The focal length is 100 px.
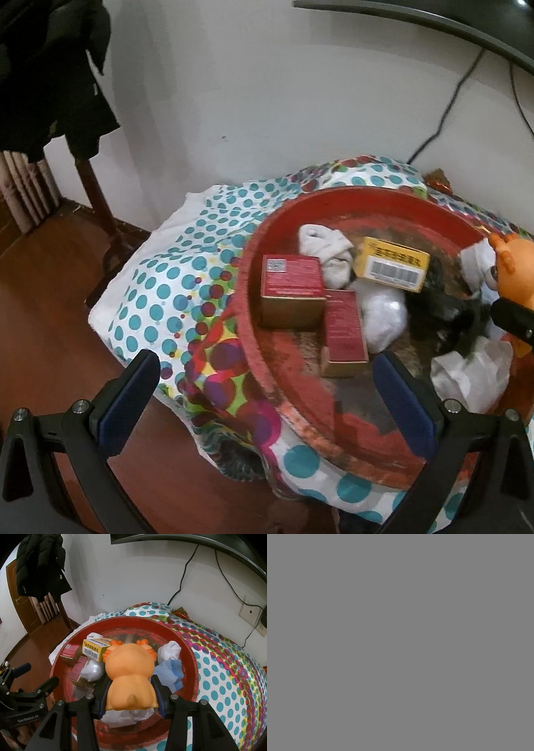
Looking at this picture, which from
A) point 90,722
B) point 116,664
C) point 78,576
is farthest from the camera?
point 78,576

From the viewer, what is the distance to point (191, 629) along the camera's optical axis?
0.314 m

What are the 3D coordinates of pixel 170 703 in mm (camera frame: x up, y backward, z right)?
(-43, -68, 30)

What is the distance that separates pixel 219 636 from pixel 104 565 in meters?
0.670

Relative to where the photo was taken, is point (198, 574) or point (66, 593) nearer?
point (198, 574)

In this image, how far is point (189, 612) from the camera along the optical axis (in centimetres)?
34.8

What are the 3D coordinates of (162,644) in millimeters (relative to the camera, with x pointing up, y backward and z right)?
(14, -271, 85)

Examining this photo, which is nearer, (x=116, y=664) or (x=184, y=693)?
(x=116, y=664)

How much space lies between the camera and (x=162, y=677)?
0.160 metres

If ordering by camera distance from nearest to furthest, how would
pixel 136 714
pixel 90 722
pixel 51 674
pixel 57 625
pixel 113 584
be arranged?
pixel 90 722 → pixel 136 714 → pixel 51 674 → pixel 113 584 → pixel 57 625

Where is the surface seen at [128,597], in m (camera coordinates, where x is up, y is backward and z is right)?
(0.280, -0.502, -0.019)

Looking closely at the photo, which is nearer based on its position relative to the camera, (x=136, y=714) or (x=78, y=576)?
(x=136, y=714)

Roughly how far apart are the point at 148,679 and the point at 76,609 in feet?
4.299

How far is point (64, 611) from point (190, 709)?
3.662 feet

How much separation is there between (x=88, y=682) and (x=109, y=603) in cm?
57.0

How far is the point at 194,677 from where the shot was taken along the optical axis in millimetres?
167

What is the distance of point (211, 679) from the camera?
187 mm

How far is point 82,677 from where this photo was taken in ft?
0.607

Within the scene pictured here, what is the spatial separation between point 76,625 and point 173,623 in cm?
139.1

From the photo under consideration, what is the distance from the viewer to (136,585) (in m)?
0.421

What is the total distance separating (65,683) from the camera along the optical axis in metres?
0.198

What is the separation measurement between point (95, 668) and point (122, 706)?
0.136 m

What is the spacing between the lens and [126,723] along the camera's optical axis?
0.122 metres
